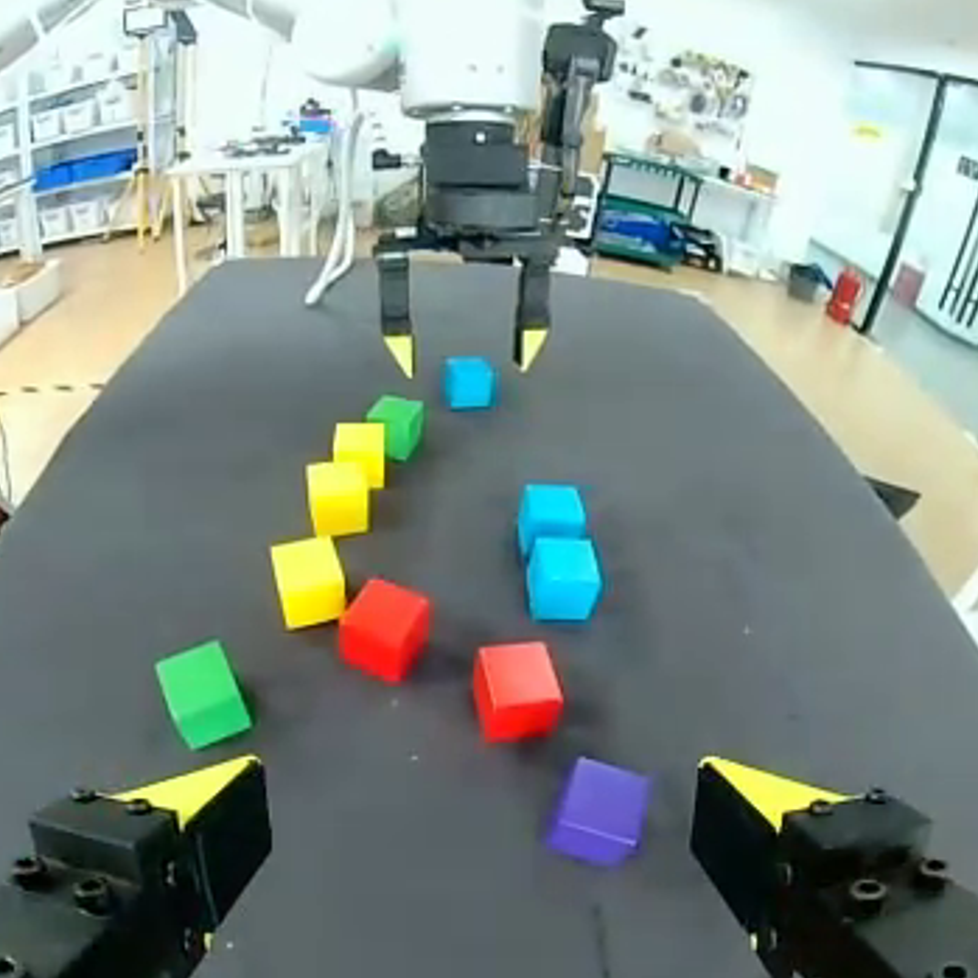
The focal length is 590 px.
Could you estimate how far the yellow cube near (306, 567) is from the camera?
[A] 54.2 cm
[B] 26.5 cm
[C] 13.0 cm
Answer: B
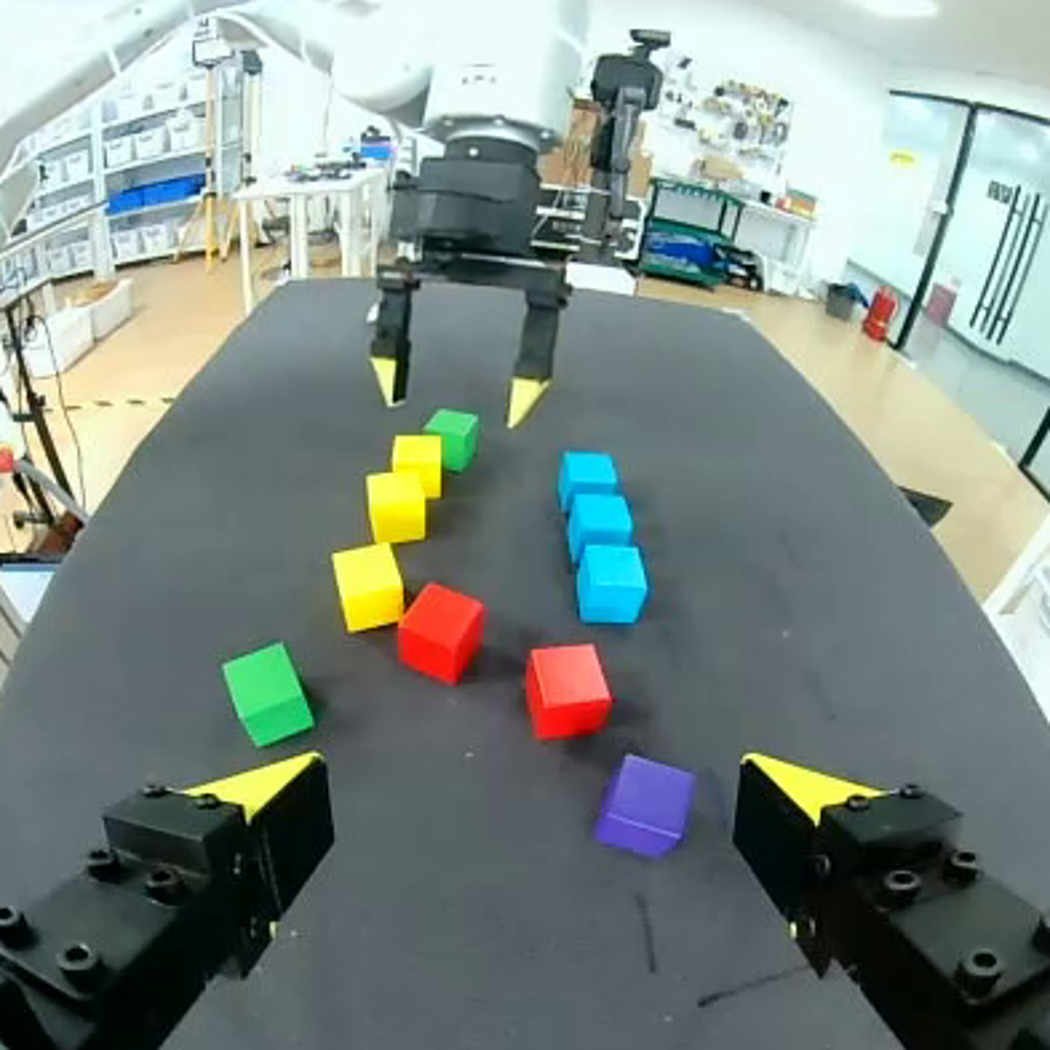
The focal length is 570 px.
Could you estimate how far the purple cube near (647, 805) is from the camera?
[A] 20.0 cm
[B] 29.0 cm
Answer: A
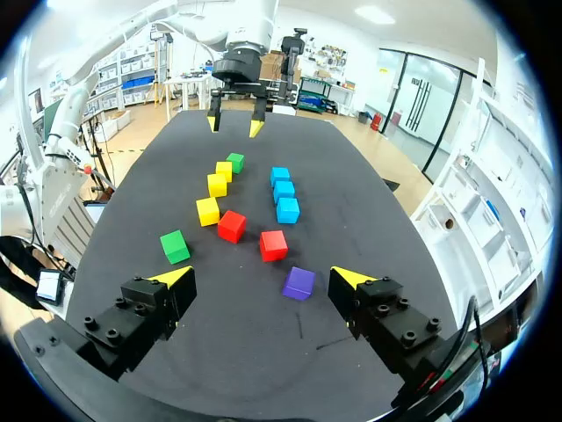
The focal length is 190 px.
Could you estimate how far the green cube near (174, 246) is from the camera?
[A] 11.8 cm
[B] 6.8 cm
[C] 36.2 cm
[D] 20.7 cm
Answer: D
